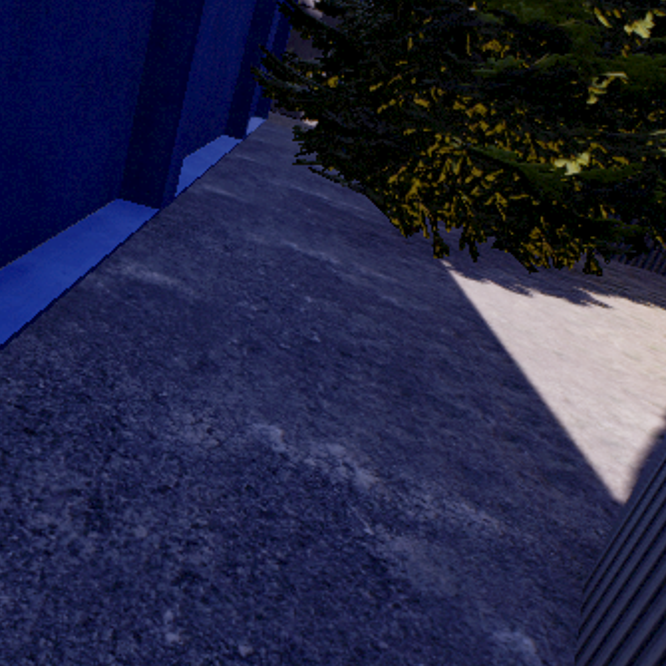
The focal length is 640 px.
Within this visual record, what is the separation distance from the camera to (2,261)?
4.43 metres

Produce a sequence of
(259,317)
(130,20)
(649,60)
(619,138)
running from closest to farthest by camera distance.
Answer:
1. (259,317)
2. (130,20)
3. (649,60)
4. (619,138)

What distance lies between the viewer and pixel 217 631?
227 centimetres

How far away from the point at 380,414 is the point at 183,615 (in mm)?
2341

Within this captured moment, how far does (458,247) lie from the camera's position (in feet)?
38.2

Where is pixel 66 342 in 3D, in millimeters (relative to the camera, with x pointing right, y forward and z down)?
(-1700, 3856, 68)

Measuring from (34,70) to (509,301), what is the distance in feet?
21.6

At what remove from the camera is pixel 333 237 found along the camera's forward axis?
922 cm

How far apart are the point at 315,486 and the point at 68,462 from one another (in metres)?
1.26

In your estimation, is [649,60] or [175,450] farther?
[649,60]

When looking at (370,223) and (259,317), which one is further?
(370,223)

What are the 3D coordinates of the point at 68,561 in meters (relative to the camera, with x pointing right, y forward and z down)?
(-1.02, 2.31, 0.88)

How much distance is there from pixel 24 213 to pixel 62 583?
3.30 meters

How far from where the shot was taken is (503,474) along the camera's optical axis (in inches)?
165

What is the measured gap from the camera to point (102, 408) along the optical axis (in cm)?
333

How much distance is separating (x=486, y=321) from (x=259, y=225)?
3.16 m

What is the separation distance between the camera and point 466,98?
32.3 feet

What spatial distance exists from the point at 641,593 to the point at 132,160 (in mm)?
6607

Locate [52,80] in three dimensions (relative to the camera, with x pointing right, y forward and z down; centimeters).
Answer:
(-206, 448, -184)

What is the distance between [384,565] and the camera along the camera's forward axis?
295 cm

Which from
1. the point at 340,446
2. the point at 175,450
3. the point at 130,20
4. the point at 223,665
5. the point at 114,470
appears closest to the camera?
the point at 223,665

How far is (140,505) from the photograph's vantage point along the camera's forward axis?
2733mm

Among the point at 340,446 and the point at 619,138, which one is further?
the point at 619,138
